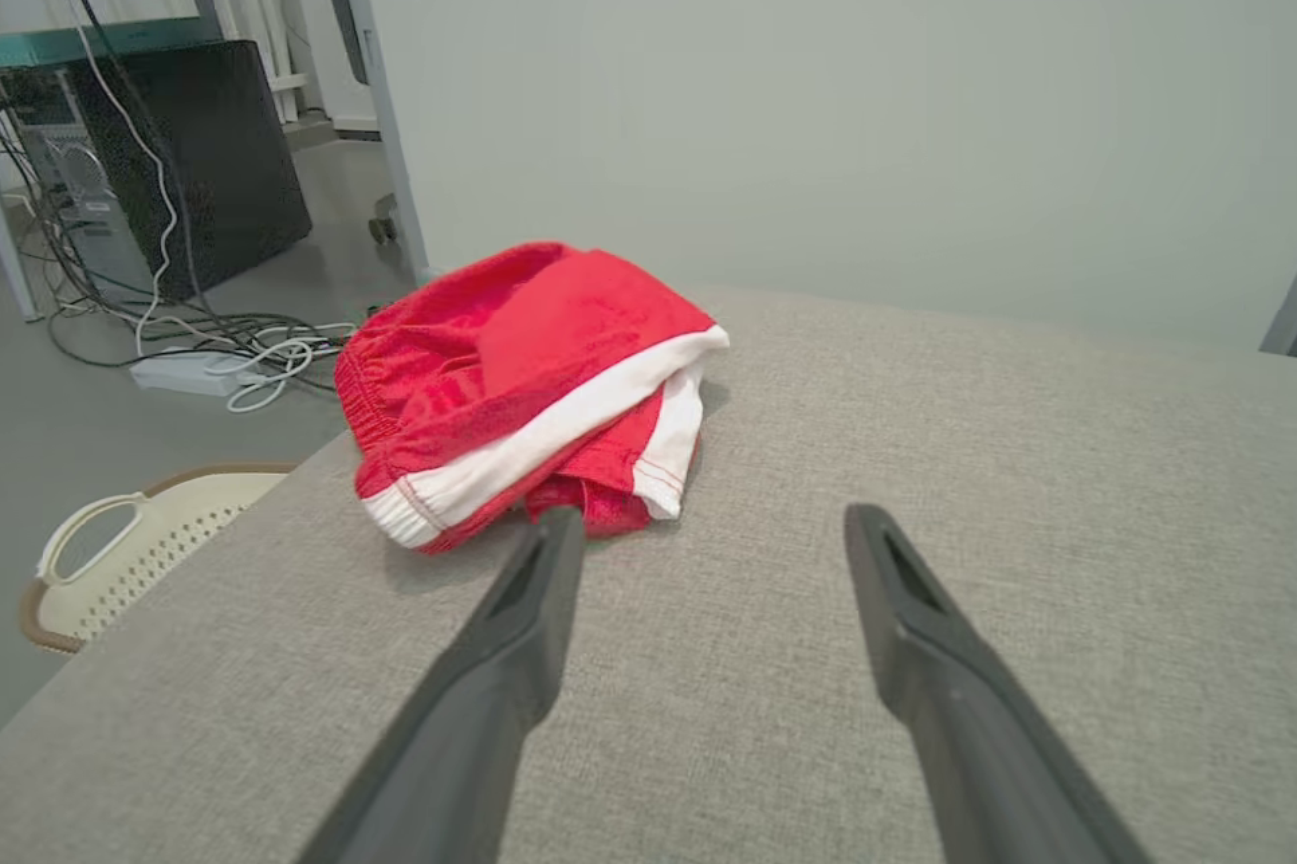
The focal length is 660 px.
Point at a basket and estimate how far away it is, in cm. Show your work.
Pixel: (140, 545)
Edge pixels: (20, 629), (215, 466)
Size in pixels = sqrt((215 - 20)**2 + (629 - 466)**2) = 254 px
True size ~ 22.7 cm
Depth = focal length * true size / size in pixels = 660 * 22.7 / 254 = 59.0 cm
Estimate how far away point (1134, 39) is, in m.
0.532
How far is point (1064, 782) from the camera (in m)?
0.061
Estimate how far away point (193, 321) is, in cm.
134.1
